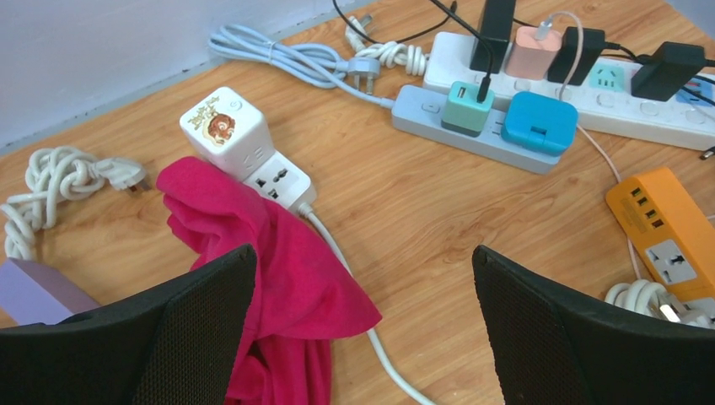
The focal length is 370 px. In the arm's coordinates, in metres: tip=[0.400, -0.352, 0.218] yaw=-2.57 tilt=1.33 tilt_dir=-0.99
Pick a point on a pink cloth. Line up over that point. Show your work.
Pink cloth: pixel (311, 308)
Going straight down, the gripper lands at: (376, 320)
Error right in the image ≈ -0.049 m
Error up in the image ≈ 0.004 m
Image right, in the arm's axes = (cos(yaw), sin(yaw)) = (cos(-2.57), sin(-2.57)) = (-0.841, -0.541)
Image up, in the arm's axes = (-sin(yaw), cos(yaw)) = (0.541, -0.841)
Move = error right · image right + error up · image up = -0.049 · (-0.841, -0.541) + 0.004 · (0.541, -0.841) = (0.043, 0.023) m
New position = tip + move = (0.400, -0.352) + (0.043, 0.023) = (0.443, -0.329) m
Length of the move = √(0.043² + 0.023²) = 0.049 m
Lined up before moving (within 0.02 m)? 0.049 ≥ 0.02, so no
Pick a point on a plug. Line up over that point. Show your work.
Plug: pixel (465, 114)
Going straight down, the gripper lands at: (376, 320)
Error right in the image ≈ 0.084 m
Error up in the image ≈ 0.178 m
Image right, in the arm's axes = (cos(yaw), sin(yaw)) = (cos(-2.57), sin(-2.57)) = (-0.841, -0.541)
Image up, in the arm's axes = (-sin(yaw), cos(yaw)) = (0.541, -0.841)
Move = error right · image right + error up · image up = 0.084 · (-0.841, -0.541) + 0.178 · (0.541, -0.841) = (0.026, -0.195) m
New position = tip + move = (0.400, -0.352) + (0.026, -0.195) = (0.426, -0.547) m
Length of the move = √(0.026² + (-0.195)²) = 0.197 m
Lined up before moving (within 0.02 m)? 0.197 ≥ 0.02, so no
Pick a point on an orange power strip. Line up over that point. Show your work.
Orange power strip: pixel (661, 218)
Going straight down, the gripper lands at: (376, 320)
Error right in the image ≈ 0.239 m
Error up in the image ≈ 0.078 m
Image right, in the arm's axes = (cos(yaw), sin(yaw)) = (cos(-2.57), sin(-2.57)) = (-0.841, -0.541)
Image up, in the arm's axes = (-sin(yaw), cos(yaw)) = (0.541, -0.841)
Move = error right · image right + error up · image up = 0.239 · (-0.841, -0.541) + 0.078 · (0.541, -0.841) = (-0.159, -0.195) m
New position = tip + move = (0.400, -0.352) + (-0.159, -0.195) = (0.241, -0.547) m
Length of the move = √((-0.159)² + (-0.195)²) = 0.252 m
Lined up before moving (within 0.02 m)? 0.252 ≥ 0.02, so no
